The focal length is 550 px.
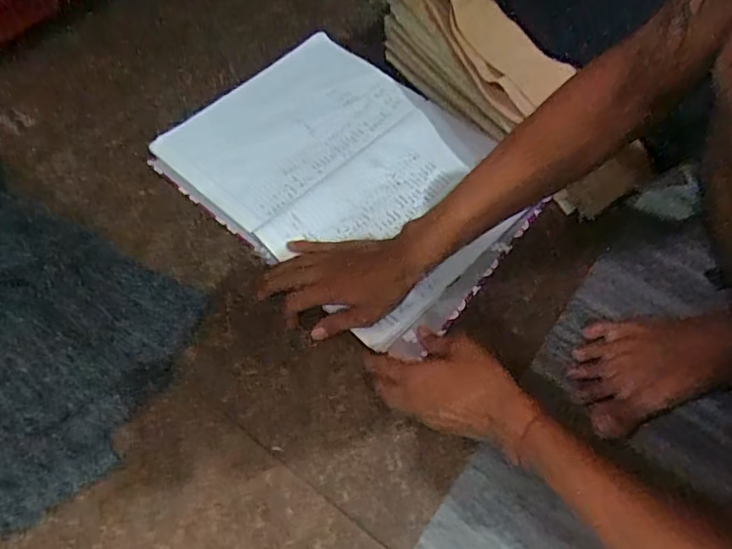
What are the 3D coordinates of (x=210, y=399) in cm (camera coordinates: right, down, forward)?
(-15.2, 12.2, 53.2)

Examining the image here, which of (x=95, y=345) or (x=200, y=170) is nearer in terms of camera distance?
(x=95, y=345)

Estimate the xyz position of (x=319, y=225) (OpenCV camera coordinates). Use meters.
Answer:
(-0.054, -0.055, 0.624)

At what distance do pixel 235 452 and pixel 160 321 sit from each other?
0.16 meters

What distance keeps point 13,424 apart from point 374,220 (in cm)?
40.6

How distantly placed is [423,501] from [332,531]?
8.4 cm

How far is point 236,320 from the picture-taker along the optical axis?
22.31 inches

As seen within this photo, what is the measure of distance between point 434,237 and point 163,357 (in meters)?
0.29

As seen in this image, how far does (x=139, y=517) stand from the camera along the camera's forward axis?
0.48 m

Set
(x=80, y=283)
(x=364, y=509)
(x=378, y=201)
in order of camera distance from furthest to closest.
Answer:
1. (x=378, y=201)
2. (x=80, y=283)
3. (x=364, y=509)

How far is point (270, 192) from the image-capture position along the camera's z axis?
0.65 metres

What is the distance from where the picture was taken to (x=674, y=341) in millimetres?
526

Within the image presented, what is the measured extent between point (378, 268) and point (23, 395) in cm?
34.3

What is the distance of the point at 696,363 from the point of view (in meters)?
0.51

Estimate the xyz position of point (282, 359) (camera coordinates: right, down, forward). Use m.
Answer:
(-0.083, 0.085, 0.548)

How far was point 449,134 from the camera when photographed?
0.69 m

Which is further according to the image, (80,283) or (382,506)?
(80,283)

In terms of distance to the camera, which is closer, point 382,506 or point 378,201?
point 382,506

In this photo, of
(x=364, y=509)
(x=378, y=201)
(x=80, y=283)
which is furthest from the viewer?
(x=378, y=201)

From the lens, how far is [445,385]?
451 mm

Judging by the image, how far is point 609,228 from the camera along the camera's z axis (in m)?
0.61

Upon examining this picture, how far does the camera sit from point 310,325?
550 millimetres

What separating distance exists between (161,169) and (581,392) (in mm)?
547
